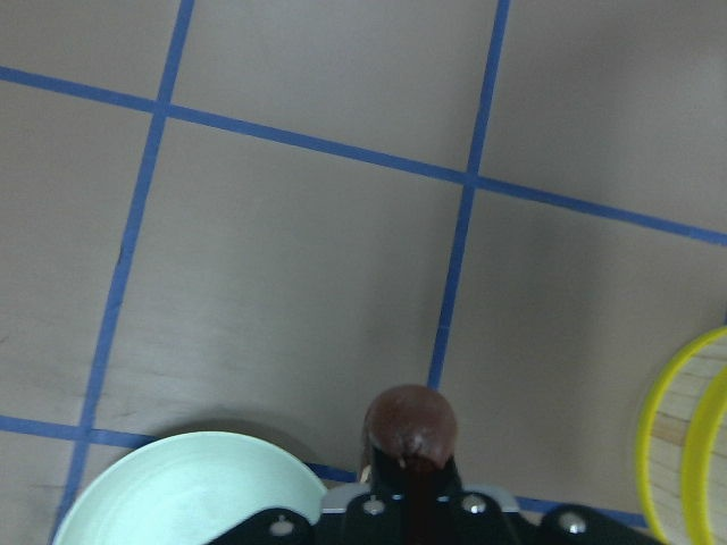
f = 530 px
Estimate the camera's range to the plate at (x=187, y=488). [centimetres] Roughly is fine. Approximately 37 centimeters.
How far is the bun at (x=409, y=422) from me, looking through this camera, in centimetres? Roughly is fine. 16 centimeters or so.
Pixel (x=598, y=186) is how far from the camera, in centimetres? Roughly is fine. It's roughly 43 centimeters from the lens.
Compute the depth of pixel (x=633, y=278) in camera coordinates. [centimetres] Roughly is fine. It's about 43 centimeters away.
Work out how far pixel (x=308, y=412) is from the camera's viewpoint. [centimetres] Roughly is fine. Looks like 39 centimeters.
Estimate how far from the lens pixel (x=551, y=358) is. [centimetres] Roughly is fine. Pixel (x=551, y=358) sits about 42 centimeters away.
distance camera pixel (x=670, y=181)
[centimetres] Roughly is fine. I'd say 44 centimeters.
